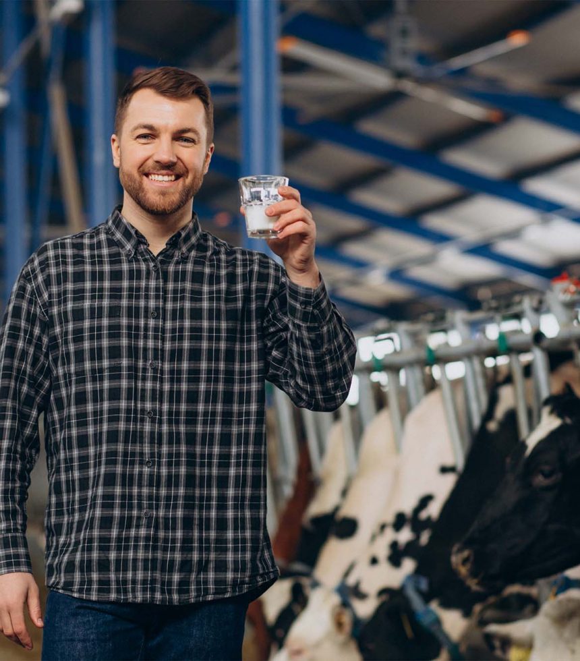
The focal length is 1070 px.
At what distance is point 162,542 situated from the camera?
1.41 m

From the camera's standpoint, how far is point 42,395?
4.96 ft

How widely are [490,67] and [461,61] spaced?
256 centimetres

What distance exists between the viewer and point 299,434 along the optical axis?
11.2 ft

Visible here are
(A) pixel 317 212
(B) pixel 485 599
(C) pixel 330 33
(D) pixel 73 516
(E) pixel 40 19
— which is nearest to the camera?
(D) pixel 73 516

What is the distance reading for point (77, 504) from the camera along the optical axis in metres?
1.44

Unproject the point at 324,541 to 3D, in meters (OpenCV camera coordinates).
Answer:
(0.10, 0.59, 2.99)

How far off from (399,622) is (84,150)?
39.8 ft

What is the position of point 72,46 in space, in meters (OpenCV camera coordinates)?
(-2.27, -2.97, 11.20)

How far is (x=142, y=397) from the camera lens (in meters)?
1.45

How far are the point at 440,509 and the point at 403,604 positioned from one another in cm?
24

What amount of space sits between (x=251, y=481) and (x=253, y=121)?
122 inches

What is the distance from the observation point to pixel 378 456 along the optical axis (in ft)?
9.68

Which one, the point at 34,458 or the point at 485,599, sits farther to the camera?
the point at 485,599

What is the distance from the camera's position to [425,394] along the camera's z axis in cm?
290

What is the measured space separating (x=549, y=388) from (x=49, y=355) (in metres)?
1.21

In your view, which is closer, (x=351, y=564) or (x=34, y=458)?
(x=34, y=458)

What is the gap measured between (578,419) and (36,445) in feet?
3.83

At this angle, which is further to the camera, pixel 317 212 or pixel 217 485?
pixel 317 212

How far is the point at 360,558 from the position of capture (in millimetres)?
2744

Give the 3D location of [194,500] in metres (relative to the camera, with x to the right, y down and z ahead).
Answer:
(-0.13, 0.23, 1.44)

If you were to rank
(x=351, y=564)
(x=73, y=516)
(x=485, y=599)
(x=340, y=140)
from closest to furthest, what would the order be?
(x=73, y=516)
(x=485, y=599)
(x=351, y=564)
(x=340, y=140)

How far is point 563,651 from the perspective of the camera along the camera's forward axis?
7.07 ft
